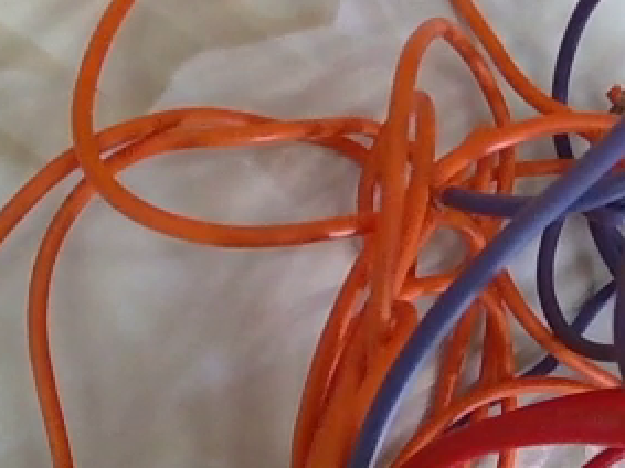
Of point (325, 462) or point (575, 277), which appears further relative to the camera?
point (575, 277)

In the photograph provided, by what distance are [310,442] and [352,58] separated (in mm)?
43

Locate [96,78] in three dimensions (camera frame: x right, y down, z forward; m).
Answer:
(-0.023, -0.016, 0.091)

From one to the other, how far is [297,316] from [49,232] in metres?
0.029

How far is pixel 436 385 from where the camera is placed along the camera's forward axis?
0.101 metres

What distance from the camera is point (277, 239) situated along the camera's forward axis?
0.307 feet

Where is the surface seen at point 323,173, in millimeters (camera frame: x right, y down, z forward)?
(1, -7, 100)

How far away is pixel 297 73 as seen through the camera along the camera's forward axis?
99 mm

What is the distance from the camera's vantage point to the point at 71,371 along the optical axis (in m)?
0.092

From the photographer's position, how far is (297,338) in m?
0.099

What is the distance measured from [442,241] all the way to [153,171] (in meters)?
0.034

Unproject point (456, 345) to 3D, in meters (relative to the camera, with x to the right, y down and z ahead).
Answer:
(0.017, 0.013, 0.101)

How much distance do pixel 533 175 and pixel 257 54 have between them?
0.116 feet

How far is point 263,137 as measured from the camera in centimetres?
9.5

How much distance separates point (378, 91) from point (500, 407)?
40 millimetres

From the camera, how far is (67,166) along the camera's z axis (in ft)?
0.298

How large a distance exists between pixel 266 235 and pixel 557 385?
1.53 inches

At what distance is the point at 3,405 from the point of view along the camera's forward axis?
0.090m

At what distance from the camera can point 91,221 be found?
9.3cm
